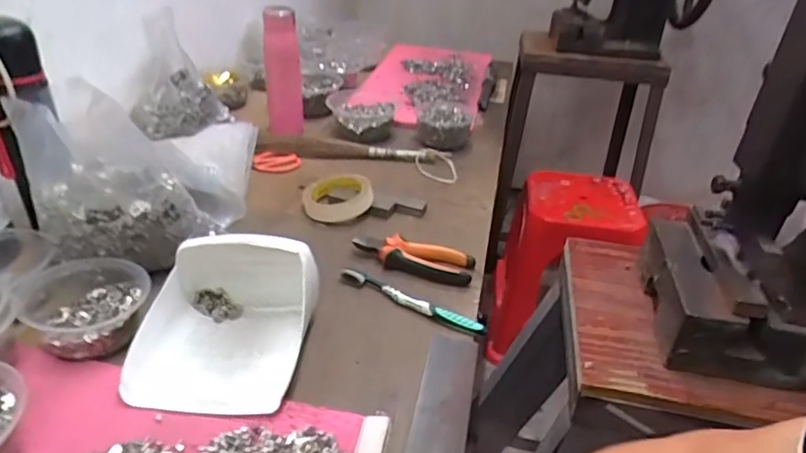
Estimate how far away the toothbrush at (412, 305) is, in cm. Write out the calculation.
Edges: (341, 272), (484, 332)
True span across the view: about 17.6 cm
Span in pixels = sqrt((484 - 341)^2 + (332 - 272)^2) = 155 px
Focal length: about 550 px
Distance = focal length * true span / span in pixels = 550 * 17.6 / 155 = 62.5 cm
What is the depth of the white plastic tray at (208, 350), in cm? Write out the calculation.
Edges: (123, 402), (309, 248)
True span across the view: about 23.2 cm
Span in pixels = sqrt((309 - 123)^2 + (402 - 248)^2) = 241 px
Distance = focal length * true span / span in pixels = 550 * 23.2 / 241 = 52.9 cm
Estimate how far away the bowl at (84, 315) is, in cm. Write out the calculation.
Edges: (18, 295), (148, 295)
True span across the view: about 12.9 cm
Span in pixels = 148 - 18 = 130 px
Distance = focal length * true span / span in pixels = 550 * 12.9 / 130 = 54.6 cm
